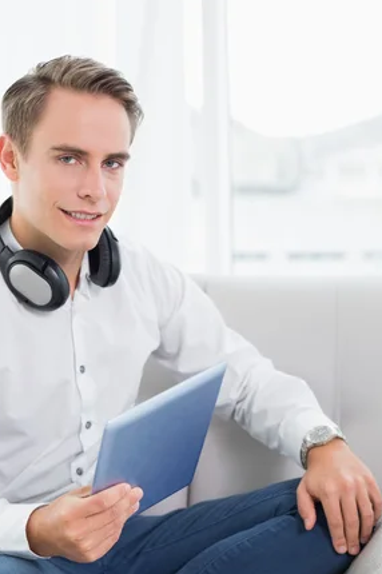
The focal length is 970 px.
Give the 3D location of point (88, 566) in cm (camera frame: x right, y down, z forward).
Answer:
(-15, 42, 145)

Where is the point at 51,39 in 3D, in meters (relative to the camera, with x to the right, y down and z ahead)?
(-0.34, -0.61, 2.41)

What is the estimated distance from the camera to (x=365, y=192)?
277 centimetres

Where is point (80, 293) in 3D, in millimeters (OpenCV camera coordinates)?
(-181, 10, 1597)

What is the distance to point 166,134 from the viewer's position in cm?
245

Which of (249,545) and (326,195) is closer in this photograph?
(249,545)

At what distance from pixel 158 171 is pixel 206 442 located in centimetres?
91

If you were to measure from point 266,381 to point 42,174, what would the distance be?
53 centimetres

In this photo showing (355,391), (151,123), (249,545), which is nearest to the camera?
(249,545)

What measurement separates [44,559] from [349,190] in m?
1.67

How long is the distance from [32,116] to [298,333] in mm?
621

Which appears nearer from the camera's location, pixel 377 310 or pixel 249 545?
pixel 249 545

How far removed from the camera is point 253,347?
1.75 m

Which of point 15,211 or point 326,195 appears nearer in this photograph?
point 15,211

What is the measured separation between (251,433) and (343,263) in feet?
3.75

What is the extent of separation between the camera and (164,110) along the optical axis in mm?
2436

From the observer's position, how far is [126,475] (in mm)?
1294

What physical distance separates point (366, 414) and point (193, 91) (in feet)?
3.79

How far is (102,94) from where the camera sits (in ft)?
5.01

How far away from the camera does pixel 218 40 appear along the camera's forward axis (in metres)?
2.49

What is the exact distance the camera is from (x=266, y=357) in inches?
70.4

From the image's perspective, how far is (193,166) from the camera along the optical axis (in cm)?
255

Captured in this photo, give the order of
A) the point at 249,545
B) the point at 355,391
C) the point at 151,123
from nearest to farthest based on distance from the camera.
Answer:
the point at 249,545 < the point at 355,391 < the point at 151,123
